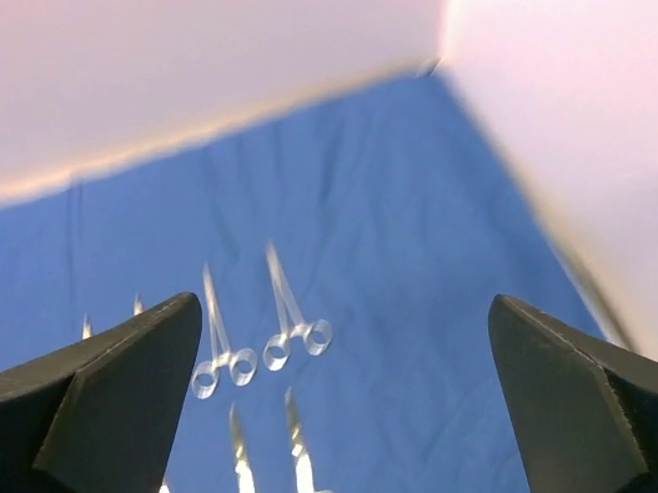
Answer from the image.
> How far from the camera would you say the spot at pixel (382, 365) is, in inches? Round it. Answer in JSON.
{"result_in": 21}
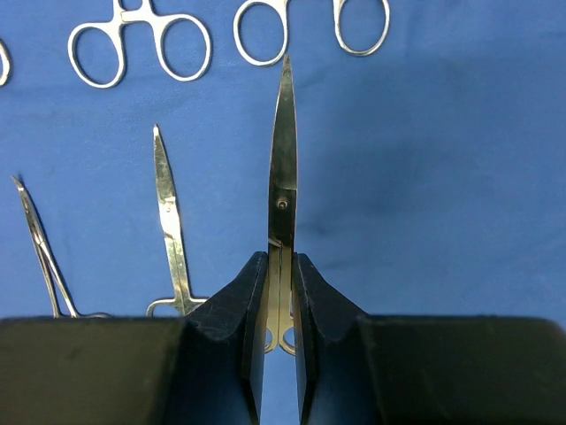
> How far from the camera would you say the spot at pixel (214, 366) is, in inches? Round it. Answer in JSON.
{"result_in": 2}
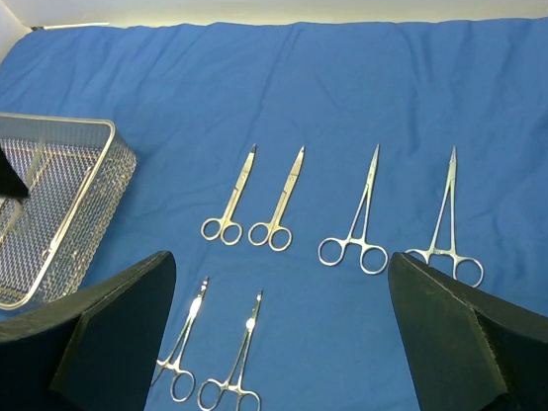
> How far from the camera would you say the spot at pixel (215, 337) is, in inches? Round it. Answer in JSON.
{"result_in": 16}
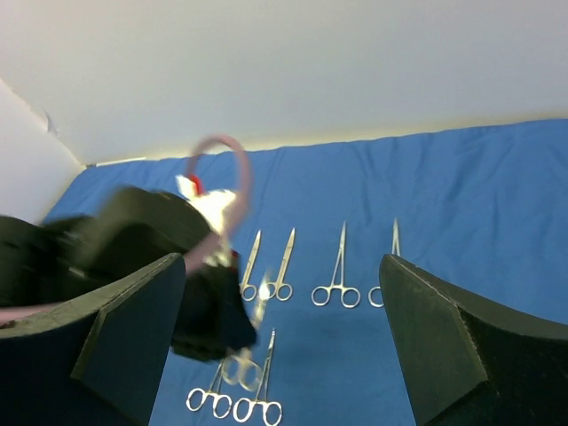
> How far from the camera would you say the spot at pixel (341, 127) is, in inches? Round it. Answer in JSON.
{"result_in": 29}
